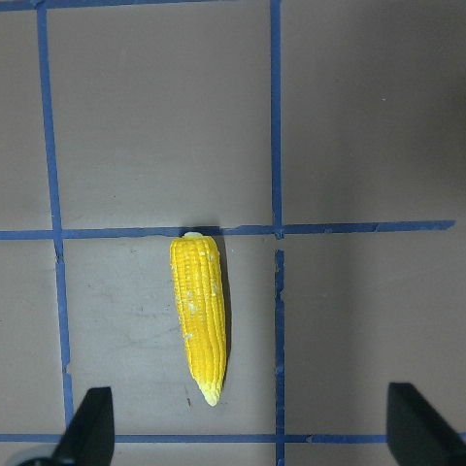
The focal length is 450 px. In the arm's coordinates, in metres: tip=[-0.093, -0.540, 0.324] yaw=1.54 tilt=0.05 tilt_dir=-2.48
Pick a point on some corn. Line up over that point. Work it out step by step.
Corn: at (199, 316)
Going straight down, the gripper lands at: (235, 264)
Error right in the image ~ -0.038 m
Error up in the image ~ -0.044 m
Image right, in the arm's axes = (cos(yaw), sin(yaw)) = (cos(1.54), sin(1.54)) = (0.031, 1.000)
Image up, in the arm's axes = (-sin(yaw), cos(yaw)) = (-1.000, 0.031)
Move = error right * image right + error up * image up = -0.038 * (0.031, 1.000) + (-0.044) * (-1.000, 0.031) = (0.043, -0.039) m
Target = tip + move = (-0.093, -0.540) + (0.043, -0.039) = (-0.050, -0.579) m
Length of the move = sqrt(0.043**2 + (-0.039)**2) = 0.058 m
Already lined up (within 0.02 m)? 0.058 >= 0.02, so no
